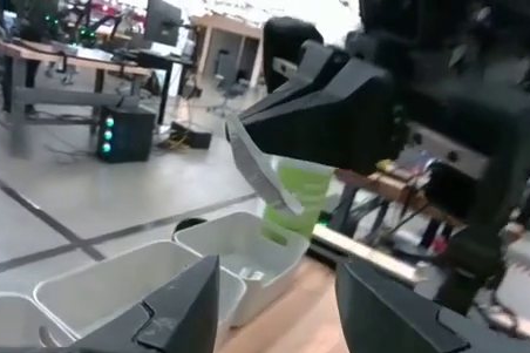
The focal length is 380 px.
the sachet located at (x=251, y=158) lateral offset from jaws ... 0.009 m to the left.
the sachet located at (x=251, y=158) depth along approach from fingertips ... 0.088 m.
